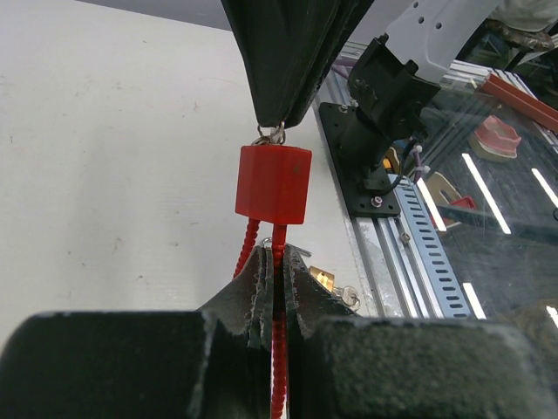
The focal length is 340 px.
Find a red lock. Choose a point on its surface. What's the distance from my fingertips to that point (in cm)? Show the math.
Where the fingertips would meet: pixel (279, 254), depth ≈ 14.9 cm
Red lock: pixel (274, 172), depth ≈ 13.2 cm
Ahead = object depth - fingertip depth = 13.2 - 14.9 = -1.7 cm
Right of the fingertips ≈ -0.2 cm
Down from the fingertips ≈ -3.4 cm
Distance = √(ahead² + right² + down²) = √((-1.7)² + (-0.2)² + (-3.4)²) = 3.8 cm
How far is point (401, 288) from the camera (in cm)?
36.8
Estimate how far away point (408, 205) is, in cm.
44.2
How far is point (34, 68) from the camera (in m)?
0.395
